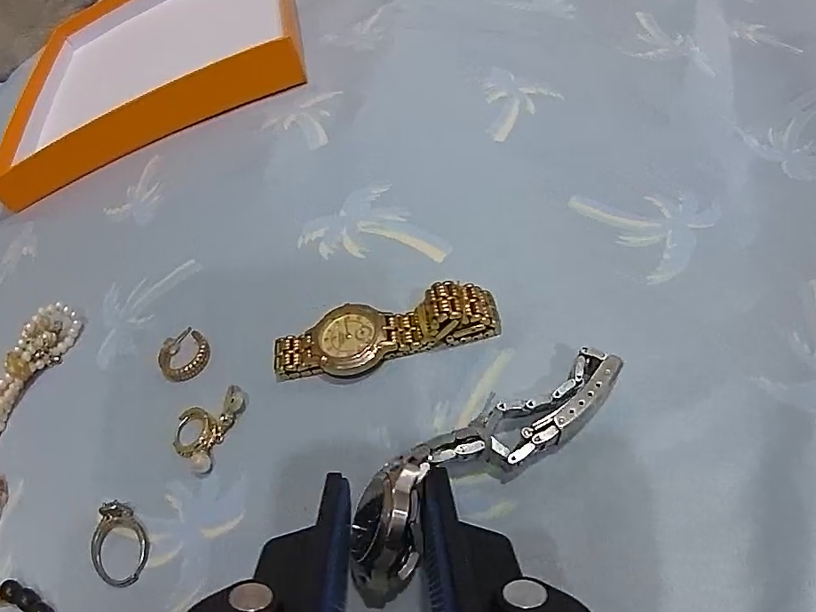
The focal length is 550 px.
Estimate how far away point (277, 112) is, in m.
0.25
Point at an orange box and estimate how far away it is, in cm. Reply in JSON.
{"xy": [200, 37], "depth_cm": 31.3}
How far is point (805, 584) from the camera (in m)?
0.09
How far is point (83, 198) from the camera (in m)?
0.26
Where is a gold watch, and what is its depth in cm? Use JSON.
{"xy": [352, 338], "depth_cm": 15.5}
